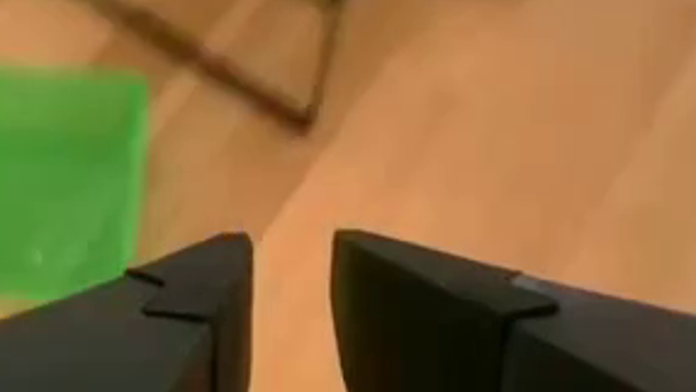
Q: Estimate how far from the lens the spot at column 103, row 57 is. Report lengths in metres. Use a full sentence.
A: The range from the camera to the spot at column 103, row 57 is 0.447 m.
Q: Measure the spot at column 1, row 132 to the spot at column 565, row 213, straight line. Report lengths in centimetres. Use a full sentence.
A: The 3D distance between the spot at column 1, row 132 and the spot at column 565, row 213 comes to 31.8 cm.
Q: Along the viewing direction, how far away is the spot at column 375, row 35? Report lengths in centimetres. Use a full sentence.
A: The distance between the lens and the spot at column 375, row 35 is 47.6 cm.
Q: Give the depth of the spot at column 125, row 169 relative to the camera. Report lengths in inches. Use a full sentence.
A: The distance between the lens and the spot at column 125, row 169 is 16.7 in.
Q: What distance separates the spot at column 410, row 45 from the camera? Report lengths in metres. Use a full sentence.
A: The spot at column 410, row 45 sits 0.477 m from the camera.
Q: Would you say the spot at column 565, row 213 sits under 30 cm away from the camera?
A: No
